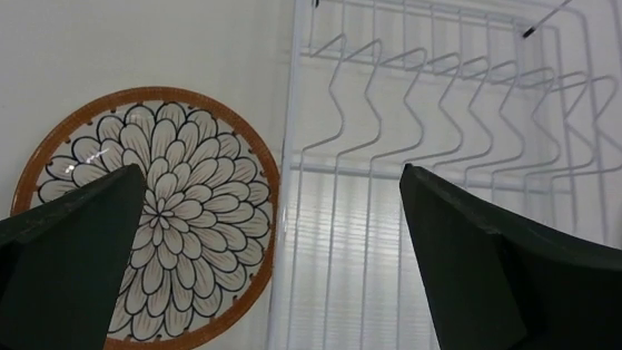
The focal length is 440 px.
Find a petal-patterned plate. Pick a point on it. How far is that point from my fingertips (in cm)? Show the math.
Where the fingertips would meet: pixel (269, 175), depth ≈ 14.9 cm
Petal-patterned plate: pixel (199, 270), depth ≈ 35.4 cm
Ahead = object depth − fingertip depth = 35.4 − 14.9 = 20.5 cm
Right of the fingertips ≈ -6.6 cm
Down from the fingertips ≈ 10.3 cm
Straight-line distance = √(ahead² + right² + down²) = √(20.5² + (-6.6)² + 10.3²) = 23.9 cm
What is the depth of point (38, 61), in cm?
38.0
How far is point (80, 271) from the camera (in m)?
0.104
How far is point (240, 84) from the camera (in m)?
0.405
